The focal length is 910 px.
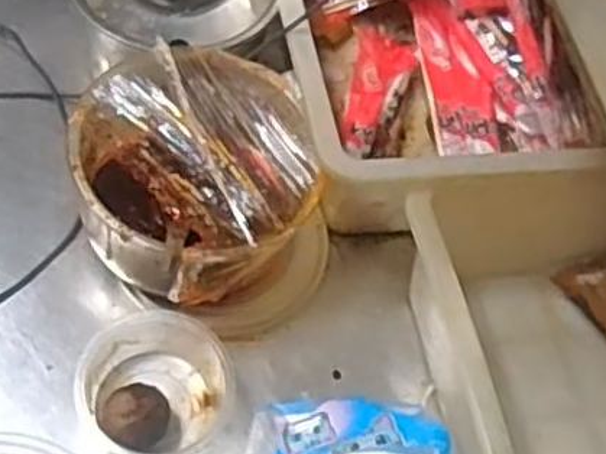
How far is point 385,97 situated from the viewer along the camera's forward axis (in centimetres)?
77.6

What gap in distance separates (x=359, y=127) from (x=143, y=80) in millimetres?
182

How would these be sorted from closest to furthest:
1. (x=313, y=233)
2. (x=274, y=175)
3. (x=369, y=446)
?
(x=369, y=446)
(x=274, y=175)
(x=313, y=233)

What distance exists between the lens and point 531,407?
0.678 meters

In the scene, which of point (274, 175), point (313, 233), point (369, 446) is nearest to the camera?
point (369, 446)

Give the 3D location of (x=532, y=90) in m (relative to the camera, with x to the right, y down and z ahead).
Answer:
(0.194, -0.117, 0.798)

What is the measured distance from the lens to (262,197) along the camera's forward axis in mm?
628

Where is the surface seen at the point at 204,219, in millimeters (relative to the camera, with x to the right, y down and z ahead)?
(-69, -6, 635)

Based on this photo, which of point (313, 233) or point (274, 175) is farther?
point (313, 233)

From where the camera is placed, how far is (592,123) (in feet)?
2.415

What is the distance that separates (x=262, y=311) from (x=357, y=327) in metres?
0.072

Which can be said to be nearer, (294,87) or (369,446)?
(369,446)

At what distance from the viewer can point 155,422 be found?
593 millimetres

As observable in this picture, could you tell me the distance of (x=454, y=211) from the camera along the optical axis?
0.690 metres

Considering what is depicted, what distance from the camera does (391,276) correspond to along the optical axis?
73.0 cm

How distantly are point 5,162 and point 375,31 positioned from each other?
357 mm

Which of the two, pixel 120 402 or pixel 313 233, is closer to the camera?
pixel 120 402

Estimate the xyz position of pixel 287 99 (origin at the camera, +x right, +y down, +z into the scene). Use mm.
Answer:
(-12, -95, 675)

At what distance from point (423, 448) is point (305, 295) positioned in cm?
16.2

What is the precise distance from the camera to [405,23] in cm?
86.2

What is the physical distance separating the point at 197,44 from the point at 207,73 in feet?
0.121

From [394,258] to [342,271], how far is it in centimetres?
4.7

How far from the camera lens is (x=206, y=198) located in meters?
0.619
